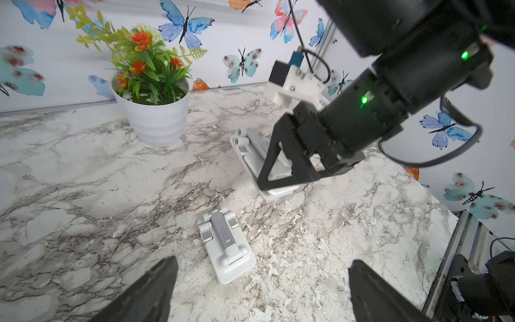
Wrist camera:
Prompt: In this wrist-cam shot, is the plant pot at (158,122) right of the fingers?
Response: No

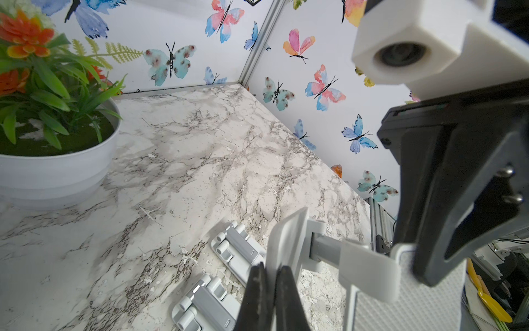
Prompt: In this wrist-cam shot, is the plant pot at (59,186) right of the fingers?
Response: No

